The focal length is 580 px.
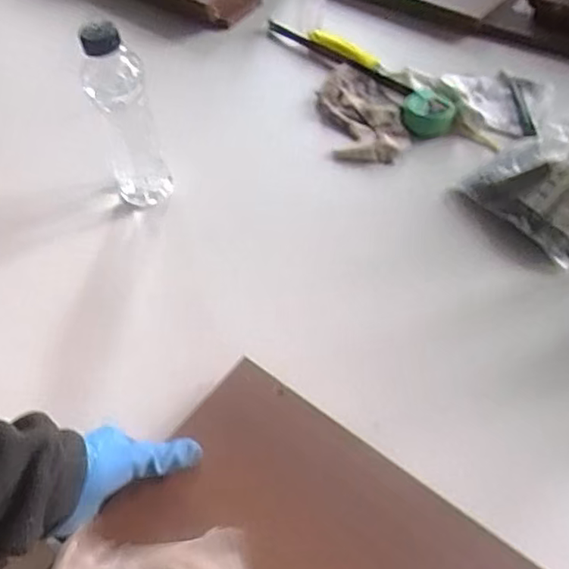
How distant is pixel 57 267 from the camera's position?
70.5 cm

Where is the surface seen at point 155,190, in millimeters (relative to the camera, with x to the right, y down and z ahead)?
(-166, -121, 731)

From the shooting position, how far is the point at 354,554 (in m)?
0.449

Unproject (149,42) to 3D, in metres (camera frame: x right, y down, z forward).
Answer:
(-0.240, -0.431, 1.005)

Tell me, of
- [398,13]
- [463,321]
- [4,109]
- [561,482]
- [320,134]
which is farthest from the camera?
[398,13]

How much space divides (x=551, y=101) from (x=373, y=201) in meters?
0.341

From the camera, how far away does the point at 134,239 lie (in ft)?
2.273

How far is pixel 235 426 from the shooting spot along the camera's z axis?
0.511m

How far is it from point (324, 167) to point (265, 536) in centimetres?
47.9

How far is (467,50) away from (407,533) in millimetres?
875

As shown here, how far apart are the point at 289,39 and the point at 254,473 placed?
2.516 feet

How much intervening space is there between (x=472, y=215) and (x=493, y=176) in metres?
0.057

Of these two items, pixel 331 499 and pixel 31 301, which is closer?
pixel 331 499

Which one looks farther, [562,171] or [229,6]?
[229,6]

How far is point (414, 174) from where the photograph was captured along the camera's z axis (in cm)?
76.5

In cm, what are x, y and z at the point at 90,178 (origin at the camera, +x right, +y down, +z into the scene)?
(-26.6, -14.5, 77.7)

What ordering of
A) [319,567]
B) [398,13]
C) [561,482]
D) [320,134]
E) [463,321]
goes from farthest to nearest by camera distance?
1. [398,13]
2. [320,134]
3. [463,321]
4. [561,482]
5. [319,567]

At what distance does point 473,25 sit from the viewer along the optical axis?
1.007 m

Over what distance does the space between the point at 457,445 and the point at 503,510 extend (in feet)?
0.211

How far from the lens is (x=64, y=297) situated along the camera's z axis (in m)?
0.685

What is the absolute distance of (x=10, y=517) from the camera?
0.374 m

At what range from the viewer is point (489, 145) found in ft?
2.560
